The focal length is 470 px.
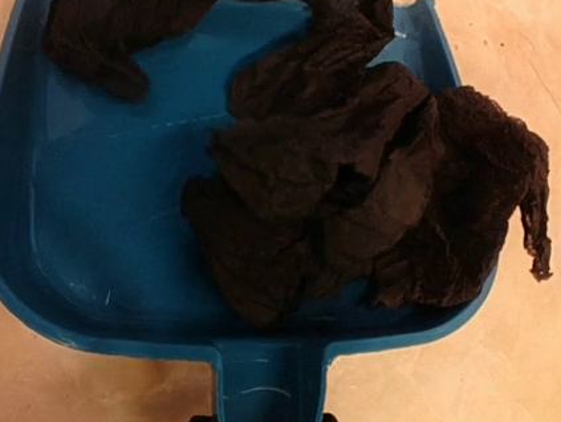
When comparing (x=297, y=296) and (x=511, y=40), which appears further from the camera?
(x=511, y=40)

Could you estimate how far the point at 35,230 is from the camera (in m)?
0.096

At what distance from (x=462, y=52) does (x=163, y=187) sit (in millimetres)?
117

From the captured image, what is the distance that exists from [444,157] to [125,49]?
0.079 meters

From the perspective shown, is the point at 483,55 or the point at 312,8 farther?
the point at 483,55

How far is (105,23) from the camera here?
100 mm

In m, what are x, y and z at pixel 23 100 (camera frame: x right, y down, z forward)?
(-0.059, -0.025, 0.094)

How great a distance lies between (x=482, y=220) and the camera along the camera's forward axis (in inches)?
3.68

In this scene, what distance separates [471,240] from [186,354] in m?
0.062

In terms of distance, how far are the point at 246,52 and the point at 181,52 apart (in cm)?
1.7

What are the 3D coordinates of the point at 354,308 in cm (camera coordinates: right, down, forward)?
(1.7, 2.2, 10.4)

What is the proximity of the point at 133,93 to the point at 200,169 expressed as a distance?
2.5 cm

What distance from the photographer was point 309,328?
0.101 meters

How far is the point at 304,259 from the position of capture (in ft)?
0.304

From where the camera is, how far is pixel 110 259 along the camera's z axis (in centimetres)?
10.0

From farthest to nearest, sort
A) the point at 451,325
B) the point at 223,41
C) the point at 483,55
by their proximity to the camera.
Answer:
the point at 483,55, the point at 223,41, the point at 451,325

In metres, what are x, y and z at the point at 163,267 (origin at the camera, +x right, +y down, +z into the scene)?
(-0.026, 0.013, 0.102)

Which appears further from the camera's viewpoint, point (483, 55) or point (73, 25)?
point (483, 55)

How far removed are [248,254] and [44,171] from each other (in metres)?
0.052

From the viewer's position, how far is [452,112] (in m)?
0.104

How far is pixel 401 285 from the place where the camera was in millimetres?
99

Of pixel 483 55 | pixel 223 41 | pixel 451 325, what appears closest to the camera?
pixel 451 325

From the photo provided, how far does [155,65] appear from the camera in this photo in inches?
4.37
